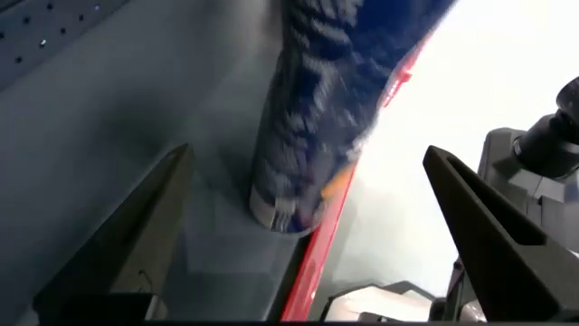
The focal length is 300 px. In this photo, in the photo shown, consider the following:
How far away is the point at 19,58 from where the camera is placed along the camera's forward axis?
0.875 feet

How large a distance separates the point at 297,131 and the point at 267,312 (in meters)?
0.129

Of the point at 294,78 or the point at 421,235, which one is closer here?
the point at 294,78

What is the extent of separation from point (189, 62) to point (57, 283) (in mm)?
289

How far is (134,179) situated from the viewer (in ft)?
0.772

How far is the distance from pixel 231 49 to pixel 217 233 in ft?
0.705

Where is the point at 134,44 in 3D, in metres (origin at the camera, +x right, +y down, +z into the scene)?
(-0.165, -0.135, 0.317)

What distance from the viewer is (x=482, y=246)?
8.8cm

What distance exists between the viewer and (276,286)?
0.209 m

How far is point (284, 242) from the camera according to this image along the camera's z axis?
0.741ft

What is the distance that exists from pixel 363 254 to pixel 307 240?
1.061 meters

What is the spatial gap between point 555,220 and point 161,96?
55.7 cm

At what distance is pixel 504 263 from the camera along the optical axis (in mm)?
79

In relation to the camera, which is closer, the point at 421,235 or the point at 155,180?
the point at 155,180

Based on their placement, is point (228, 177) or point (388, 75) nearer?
point (388, 75)

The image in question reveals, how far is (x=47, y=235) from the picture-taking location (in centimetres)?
20.5

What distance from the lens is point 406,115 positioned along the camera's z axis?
5.392 feet

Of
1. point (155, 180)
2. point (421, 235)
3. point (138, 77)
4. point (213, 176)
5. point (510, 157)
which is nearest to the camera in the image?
point (155, 180)

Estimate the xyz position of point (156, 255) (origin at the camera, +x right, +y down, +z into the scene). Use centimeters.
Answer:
(-3.9, 2.5, 8.7)

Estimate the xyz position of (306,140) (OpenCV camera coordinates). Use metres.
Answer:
(0.009, -0.014, 0.144)

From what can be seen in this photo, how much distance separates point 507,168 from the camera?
0.484 metres

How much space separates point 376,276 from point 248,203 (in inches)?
42.81

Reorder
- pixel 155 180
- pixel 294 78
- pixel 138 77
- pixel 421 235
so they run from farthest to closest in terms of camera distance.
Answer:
1. pixel 421 235
2. pixel 138 77
3. pixel 294 78
4. pixel 155 180
